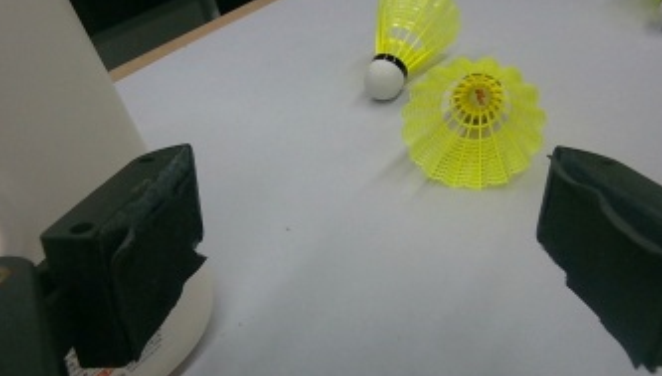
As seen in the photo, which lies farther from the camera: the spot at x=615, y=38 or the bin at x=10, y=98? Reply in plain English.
For the spot at x=615, y=38 versus the bin at x=10, y=98, the deeper object is the spot at x=615, y=38.

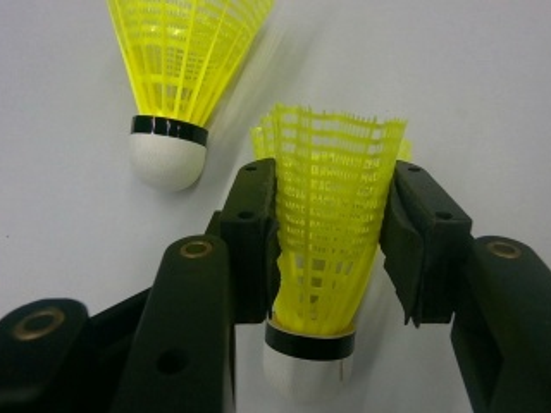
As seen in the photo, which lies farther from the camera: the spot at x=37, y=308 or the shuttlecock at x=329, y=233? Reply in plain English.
For the spot at x=37, y=308 versus the shuttlecock at x=329, y=233, the deeper object is the shuttlecock at x=329, y=233.

